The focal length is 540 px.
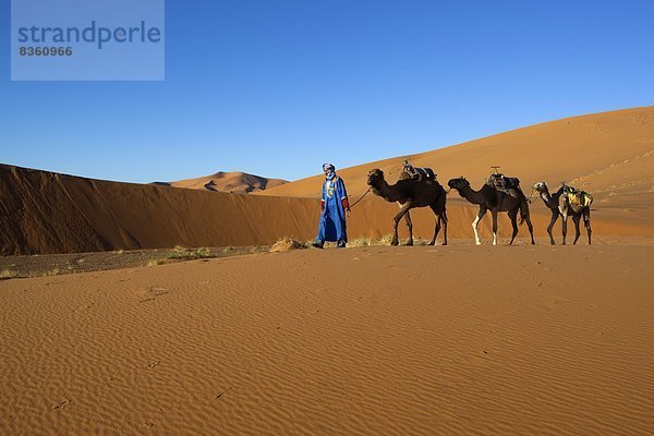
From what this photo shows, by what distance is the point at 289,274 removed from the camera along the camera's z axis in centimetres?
804

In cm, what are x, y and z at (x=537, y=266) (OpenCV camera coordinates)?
(337, 77, 863)

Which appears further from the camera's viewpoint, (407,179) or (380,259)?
(407,179)

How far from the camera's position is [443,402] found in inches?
139

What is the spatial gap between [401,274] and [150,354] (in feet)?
13.6

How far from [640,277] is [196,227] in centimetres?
2278

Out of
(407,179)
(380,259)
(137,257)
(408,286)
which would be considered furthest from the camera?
(137,257)

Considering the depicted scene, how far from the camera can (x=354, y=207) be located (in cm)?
3338

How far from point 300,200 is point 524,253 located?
77.7 ft

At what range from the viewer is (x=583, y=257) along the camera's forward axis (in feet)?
32.9

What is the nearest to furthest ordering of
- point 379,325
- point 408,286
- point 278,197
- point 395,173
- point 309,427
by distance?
point 309,427 < point 379,325 < point 408,286 < point 278,197 < point 395,173

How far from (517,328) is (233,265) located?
533 cm

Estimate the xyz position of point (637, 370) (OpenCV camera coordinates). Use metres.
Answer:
(2.32, 1.14, 4.05)

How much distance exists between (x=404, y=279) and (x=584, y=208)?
14651mm

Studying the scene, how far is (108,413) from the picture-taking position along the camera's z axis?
11.4 feet

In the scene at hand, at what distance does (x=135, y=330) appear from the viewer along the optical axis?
5289mm

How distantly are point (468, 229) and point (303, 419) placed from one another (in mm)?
30043

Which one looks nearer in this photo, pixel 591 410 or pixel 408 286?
pixel 591 410

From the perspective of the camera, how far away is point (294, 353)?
4516mm

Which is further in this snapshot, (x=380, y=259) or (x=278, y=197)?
(x=278, y=197)

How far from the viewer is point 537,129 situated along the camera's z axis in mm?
78438

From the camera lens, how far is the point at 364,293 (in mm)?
6559

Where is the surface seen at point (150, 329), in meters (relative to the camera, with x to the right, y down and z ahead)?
(-1.72, 1.09, 5.29)
